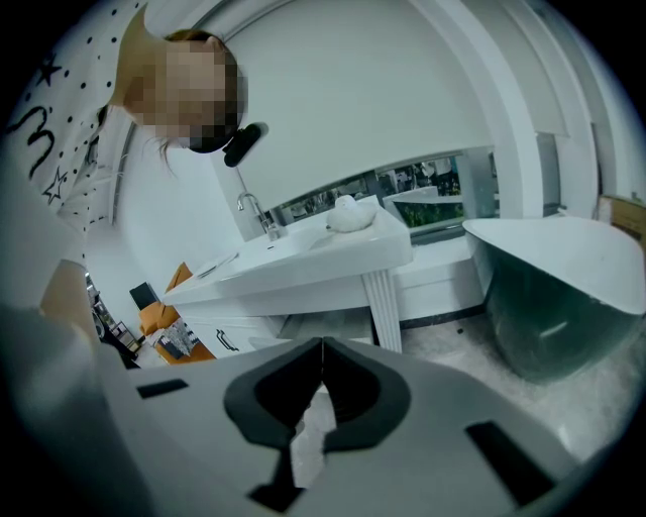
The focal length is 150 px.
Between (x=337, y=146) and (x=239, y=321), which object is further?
(x=337, y=146)

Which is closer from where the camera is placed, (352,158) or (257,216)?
(352,158)

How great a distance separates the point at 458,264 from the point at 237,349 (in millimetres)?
1079

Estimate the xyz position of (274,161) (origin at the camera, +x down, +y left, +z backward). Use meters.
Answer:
(-0.575, 0.288, -0.754)

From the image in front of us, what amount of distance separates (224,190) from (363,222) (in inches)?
33.04

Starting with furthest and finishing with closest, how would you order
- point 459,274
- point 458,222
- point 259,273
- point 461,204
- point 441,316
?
point 461,204 > point 458,222 > point 441,316 > point 459,274 > point 259,273

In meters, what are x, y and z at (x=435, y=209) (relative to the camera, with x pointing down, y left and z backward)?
(-0.474, -1.000, -1.161)

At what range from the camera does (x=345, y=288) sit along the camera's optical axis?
265mm

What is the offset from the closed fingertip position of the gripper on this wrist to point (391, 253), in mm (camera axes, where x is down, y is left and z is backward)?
(-63, -91, -77)

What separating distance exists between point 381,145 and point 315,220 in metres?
0.495

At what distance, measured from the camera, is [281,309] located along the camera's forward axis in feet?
1.080

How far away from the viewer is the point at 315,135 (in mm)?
652

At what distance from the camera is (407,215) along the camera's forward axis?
4.346 ft

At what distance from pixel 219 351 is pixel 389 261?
0.888 m

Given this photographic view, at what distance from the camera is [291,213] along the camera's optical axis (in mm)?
1182

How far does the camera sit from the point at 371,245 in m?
0.186

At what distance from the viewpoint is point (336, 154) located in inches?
26.70

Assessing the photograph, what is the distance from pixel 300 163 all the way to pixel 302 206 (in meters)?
0.521

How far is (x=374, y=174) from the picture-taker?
28.16 inches

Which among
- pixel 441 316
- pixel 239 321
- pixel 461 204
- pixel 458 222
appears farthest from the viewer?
pixel 461 204

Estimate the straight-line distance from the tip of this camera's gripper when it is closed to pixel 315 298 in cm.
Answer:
18.5

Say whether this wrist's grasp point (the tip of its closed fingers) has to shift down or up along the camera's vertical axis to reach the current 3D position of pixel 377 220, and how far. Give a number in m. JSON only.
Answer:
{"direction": "up", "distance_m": 0.147}

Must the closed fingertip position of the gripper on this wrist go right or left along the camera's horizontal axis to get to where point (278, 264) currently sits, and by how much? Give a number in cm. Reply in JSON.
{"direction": "left", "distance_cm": 6.6}

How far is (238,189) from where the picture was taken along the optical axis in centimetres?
83.9

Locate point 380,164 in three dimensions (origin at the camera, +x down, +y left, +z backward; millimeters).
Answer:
(-482, -272, -652)

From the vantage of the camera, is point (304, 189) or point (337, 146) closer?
point (337, 146)

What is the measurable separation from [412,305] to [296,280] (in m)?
0.798
